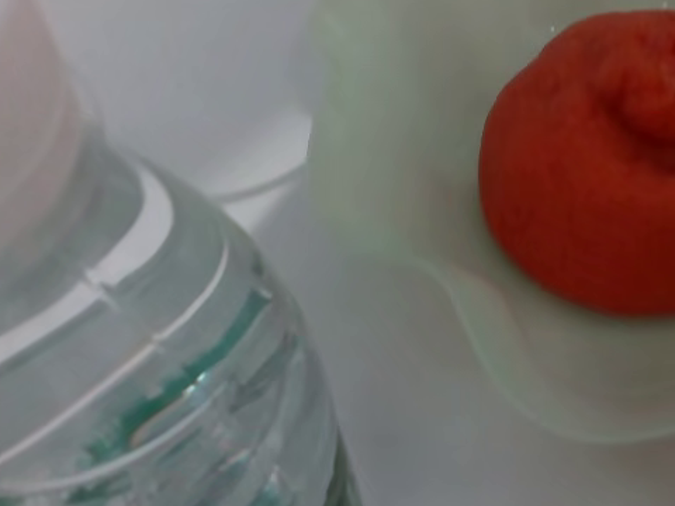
Input: Find the distance between the spot at (307,498) and the camera. I need it in m. Round it. Tell me briefly.
Output: Estimated at 0.13 m.
Input: Estimate how far from the lens the spot at (374,454) is. I need it in m. Round it. Tell me briefly.
Output: 0.23 m from the camera.
Input: For my depth test, please say which of the bottle seen at (124,397) and the spot at (107,2) is the farther object. Tell me briefly.
Output: Probably the spot at (107,2).
Input: What's the z-distance of the spot at (85,366) from the camera? I need it in m. Round it. Tell me briefly.
Output: 0.09 m.
Input: Checking: how far is the spot at (357,89) from my camera right now? I need it in m. Round it. Answer in a sentence.
Output: I'd say 0.24 m.
